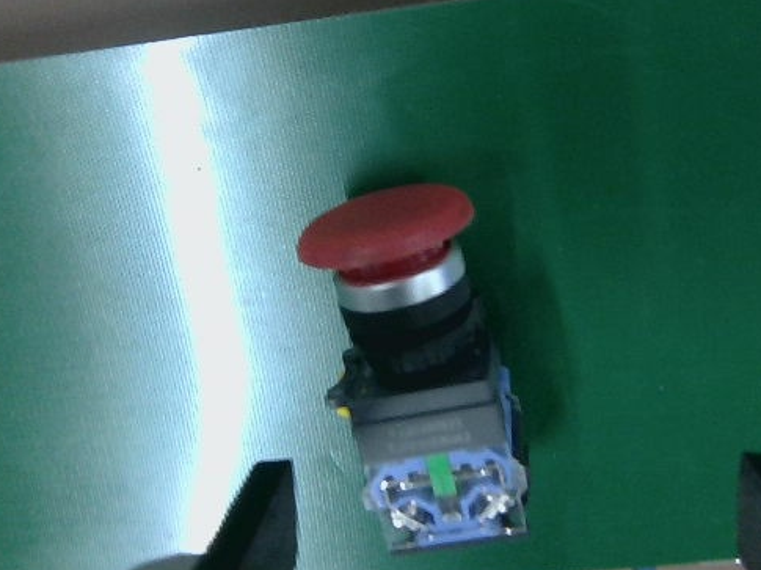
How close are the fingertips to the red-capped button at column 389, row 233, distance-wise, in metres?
0.060
